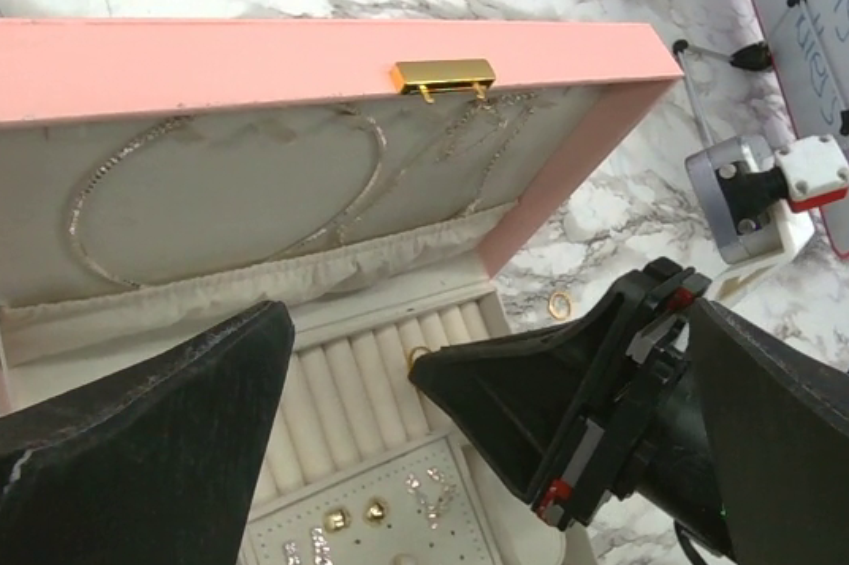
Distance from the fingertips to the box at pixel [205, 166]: 0.110 m.
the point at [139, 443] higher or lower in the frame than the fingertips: Lower.
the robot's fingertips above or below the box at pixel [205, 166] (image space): Below.
